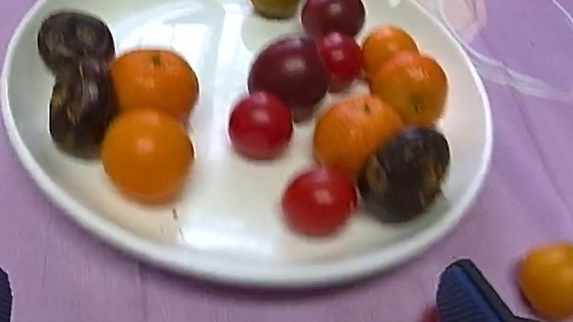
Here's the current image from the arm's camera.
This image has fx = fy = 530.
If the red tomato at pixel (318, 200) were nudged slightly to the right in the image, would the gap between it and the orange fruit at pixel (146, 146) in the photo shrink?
no
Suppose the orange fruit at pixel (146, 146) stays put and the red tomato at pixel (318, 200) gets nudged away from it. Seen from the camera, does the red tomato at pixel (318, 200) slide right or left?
right
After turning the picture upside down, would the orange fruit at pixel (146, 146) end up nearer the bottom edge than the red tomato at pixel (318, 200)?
yes
